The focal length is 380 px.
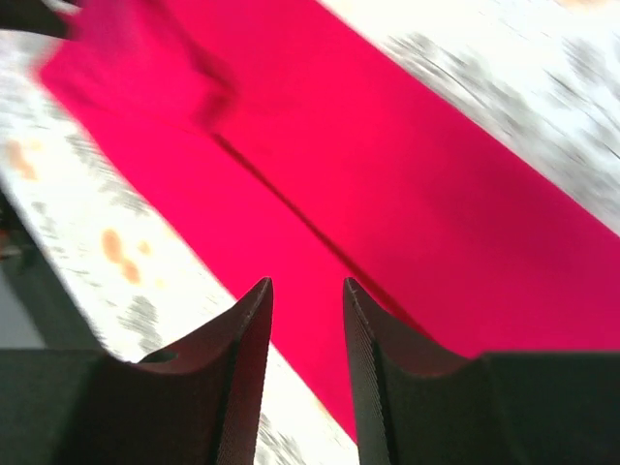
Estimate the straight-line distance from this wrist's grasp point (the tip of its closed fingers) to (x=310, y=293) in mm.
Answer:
143

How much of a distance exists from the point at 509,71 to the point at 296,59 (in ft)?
0.448

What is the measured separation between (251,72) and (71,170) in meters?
0.281

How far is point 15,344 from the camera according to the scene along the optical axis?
0.584 metres

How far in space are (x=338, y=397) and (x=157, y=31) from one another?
33.4 cm

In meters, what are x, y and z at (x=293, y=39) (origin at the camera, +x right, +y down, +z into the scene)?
(-0.012, -0.138, 0.265)

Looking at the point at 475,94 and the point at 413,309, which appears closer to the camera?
the point at 475,94

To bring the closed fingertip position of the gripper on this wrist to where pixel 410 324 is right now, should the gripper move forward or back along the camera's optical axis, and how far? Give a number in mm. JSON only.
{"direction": "forward", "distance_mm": 107}

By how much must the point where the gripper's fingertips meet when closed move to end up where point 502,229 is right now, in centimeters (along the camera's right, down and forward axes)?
(11.2, -2.4, 6.9)

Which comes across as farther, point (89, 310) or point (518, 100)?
point (89, 310)

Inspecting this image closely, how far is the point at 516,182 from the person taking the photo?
0.692ft

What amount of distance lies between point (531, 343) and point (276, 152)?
210 mm

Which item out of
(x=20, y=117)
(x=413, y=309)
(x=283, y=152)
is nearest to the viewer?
(x=413, y=309)

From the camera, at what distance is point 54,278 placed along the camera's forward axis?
49.3cm

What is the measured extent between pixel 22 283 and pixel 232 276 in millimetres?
410

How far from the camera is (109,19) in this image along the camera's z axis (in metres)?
0.343

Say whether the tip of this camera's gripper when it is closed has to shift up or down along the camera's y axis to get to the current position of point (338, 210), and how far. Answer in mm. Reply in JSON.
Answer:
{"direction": "up", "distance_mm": 37}

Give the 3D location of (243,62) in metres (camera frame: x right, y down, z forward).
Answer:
(-0.051, -0.133, 0.288)

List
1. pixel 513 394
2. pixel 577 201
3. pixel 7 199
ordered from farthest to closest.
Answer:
pixel 7 199 → pixel 577 201 → pixel 513 394

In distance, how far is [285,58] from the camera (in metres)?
0.270

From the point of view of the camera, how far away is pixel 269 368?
1.081ft

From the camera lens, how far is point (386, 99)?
0.239 m

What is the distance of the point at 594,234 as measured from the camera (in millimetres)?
197

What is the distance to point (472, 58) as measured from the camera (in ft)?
0.712

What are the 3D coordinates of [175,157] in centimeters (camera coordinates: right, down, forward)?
(-11.9, -7.1, 33.7)

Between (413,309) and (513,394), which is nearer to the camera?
(513,394)

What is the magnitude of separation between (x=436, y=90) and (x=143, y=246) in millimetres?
312
